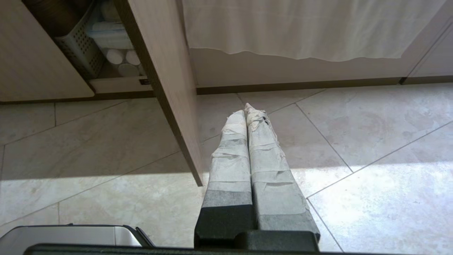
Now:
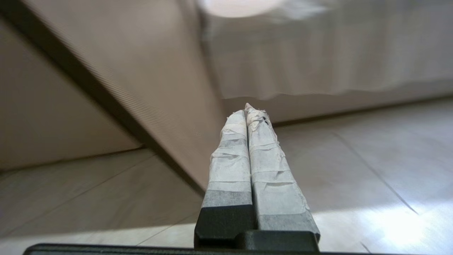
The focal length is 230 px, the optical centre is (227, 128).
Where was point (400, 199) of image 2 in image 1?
[344, 162]
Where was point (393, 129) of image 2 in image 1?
[345, 104]
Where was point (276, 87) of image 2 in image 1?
[245, 42]
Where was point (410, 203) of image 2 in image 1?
[351, 166]
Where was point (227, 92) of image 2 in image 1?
[195, 39]
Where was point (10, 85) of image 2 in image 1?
out of view
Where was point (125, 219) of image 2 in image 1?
[68, 167]
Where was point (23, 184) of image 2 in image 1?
out of view
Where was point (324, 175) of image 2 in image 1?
[280, 137]
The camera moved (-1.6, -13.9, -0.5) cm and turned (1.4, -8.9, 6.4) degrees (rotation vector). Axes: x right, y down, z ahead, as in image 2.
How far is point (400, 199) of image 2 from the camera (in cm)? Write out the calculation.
Match in image 1: (344, 162)
Lens distortion: small
Corrected for the turn = (344, 162) rotated by (-1.4, 8.9, -6.4) degrees = (398, 155)
Shift in y = 155 - 199 = -44 px
Pixels from centre = 155 - 128 = 27 px
Depth = (focal length * move down - pixels from centre * move ahead) / shift = (230 * (-13.9) - 27 * (-0.5)) / (-44) = (-3197 - (-13.5)) / (-44) = -3183.5 / (-44) = 72.4 cm
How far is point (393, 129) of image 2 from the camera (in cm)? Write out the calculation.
Match in image 1: (345, 104)
Lens distortion: small
Corrected for the turn = (345, 104) rotated by (-1.4, 8.9, -6.4) degrees = (390, 91)
Shift in y = 91 - 129 = -38 px
Pixels from centre = 91 - 128 = -37 px
Depth = (focal length * move down - pixels from centre * move ahead) / shift = (230 * (-13.9) - (-37) * (-0.5)) / (-38) = (-3197 - 18.5) / (-38) = -3215.5 / (-38) = 84.6 cm
